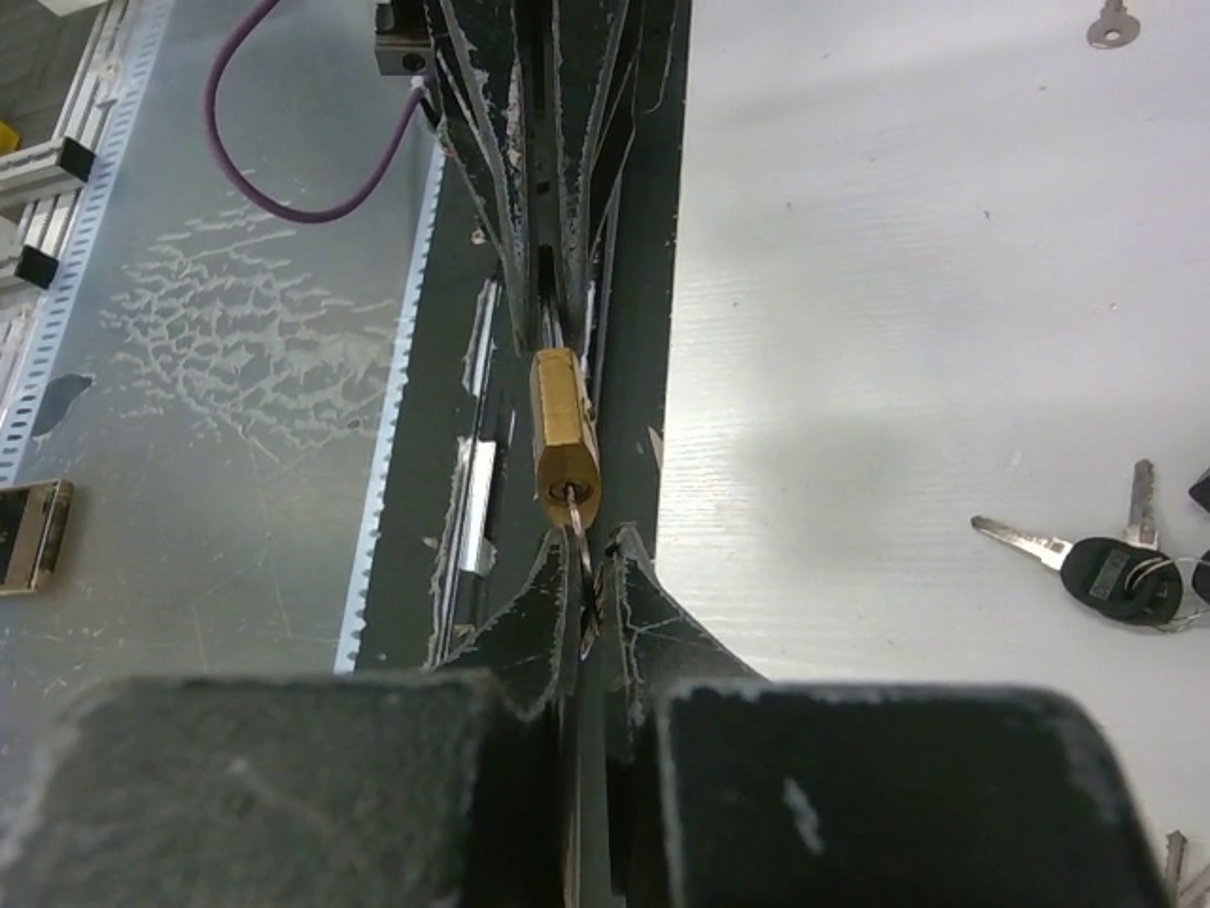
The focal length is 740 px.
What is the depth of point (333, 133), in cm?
52.9
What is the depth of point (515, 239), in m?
0.161
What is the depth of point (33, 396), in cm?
57.2
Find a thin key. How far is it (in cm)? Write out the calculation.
Location: (1140, 534)
Edge pixels: (1140, 460), (1140, 547)
Span in the image = 547 - 460 = 87 px
True span ≈ 3.4 cm
Depth = focal length × true span / span in the image = 740 × 3.4 / 87 = 28.9 cm
